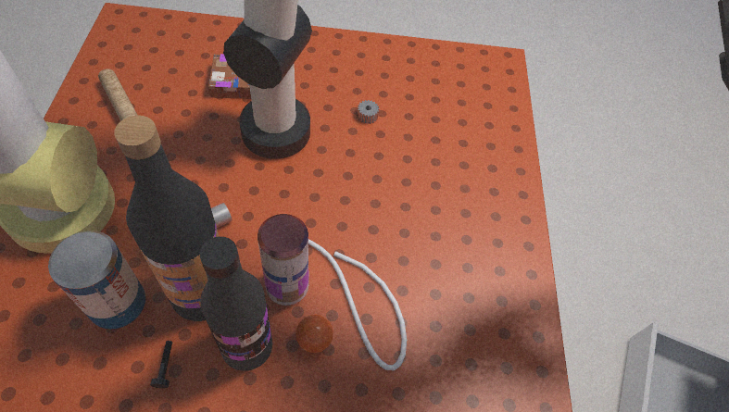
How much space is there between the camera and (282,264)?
0.559m

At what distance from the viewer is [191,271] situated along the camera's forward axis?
53.2cm

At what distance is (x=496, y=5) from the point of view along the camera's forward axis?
7.053ft

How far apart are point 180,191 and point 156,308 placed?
0.238m

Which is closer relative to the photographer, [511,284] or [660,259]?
[511,284]

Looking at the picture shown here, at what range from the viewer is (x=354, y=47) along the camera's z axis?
3.013 ft

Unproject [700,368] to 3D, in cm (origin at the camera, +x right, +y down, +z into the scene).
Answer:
(84.7, 40.8, 137.2)

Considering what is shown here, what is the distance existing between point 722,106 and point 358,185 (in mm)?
1771

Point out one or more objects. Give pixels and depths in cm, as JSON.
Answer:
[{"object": "gear", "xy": [368, 112], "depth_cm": 81.5}, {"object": "bolt", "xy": [161, 375], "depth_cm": 58.7}, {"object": "can", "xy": [97, 279], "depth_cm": 52.8}, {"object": "bottle", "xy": [234, 306], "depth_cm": 47.9}]

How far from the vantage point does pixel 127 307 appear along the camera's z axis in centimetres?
59.8

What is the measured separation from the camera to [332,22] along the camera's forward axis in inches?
79.16

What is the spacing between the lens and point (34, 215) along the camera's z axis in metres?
0.640

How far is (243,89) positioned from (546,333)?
1.804 feet

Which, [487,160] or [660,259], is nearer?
[487,160]

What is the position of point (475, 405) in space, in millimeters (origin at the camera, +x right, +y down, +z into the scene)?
(126, 226, 612)

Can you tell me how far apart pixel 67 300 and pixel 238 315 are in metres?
0.284

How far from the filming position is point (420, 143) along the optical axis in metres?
0.814

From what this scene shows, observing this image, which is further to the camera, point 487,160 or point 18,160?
point 487,160
